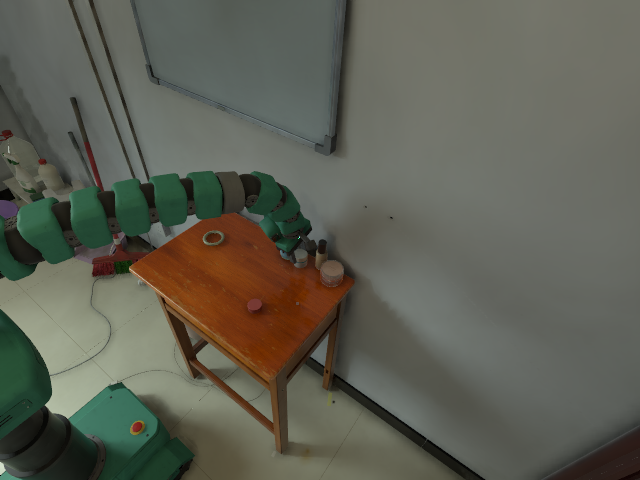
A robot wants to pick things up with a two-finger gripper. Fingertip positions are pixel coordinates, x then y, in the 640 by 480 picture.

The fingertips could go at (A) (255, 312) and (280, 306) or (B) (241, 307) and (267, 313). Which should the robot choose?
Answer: B

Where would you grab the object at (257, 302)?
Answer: [[243, 309], [266, 306]]

